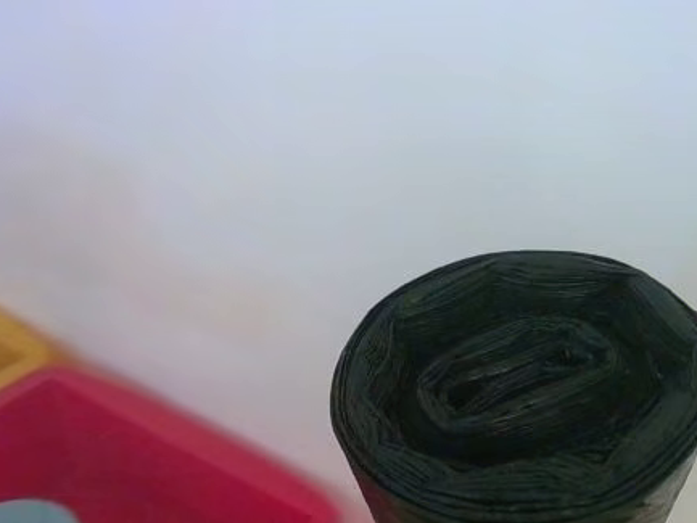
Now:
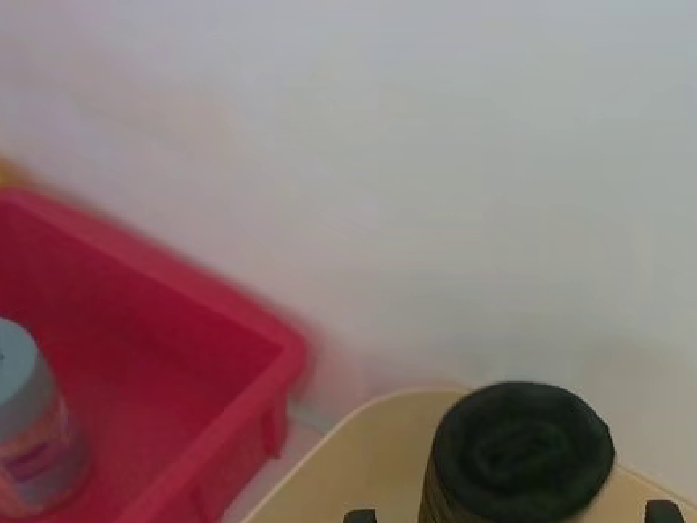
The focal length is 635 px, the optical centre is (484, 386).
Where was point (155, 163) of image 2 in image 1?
[198, 346]
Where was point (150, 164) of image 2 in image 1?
[193, 347]
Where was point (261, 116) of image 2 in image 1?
[303, 312]
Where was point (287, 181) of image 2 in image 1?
[324, 366]
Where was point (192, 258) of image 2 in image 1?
[226, 430]
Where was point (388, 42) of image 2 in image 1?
[427, 262]
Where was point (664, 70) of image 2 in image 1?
[679, 296]
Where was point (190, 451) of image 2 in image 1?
out of view
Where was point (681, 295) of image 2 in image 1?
out of view
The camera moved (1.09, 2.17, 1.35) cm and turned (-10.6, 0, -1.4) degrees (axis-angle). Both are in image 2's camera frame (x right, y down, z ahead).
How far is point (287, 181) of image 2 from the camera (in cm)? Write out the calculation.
Match in image 1: (324, 366)
Lens distortion: small
With the camera's turn undone = (324, 366) rotated by (10.6, 0, 1.4) degrees = (322, 242)
Shift in y = 242 - 181 = 61 px
Pixels from centre = 242 - 386 = -144 px
Depth = (focal length * move down - pixels from centre * move ahead) / shift = (635 * 2.17 - (-144) * 1.35) / 61 = (1377.95 - (-194.4)) / 61 = 1572.35 / 61 = 25.8 cm
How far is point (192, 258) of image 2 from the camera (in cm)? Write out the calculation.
Match in image 1: (226, 430)
Lens distortion: small
With the camera's turn undone = (226, 430) rotated by (10.6, 0, 1.4) degrees = (225, 306)
Shift in y = 306 - 258 = 48 px
Pixels from centre = 306 - 386 = -80 px
Depth = (focal length * move down - pixels from centre * move ahead) / shift = (635 * 2.17 - (-80) * 1.35) / 48 = (1377.95 - (-108)) / 48 = 1485.95 / 48 = 31.0 cm
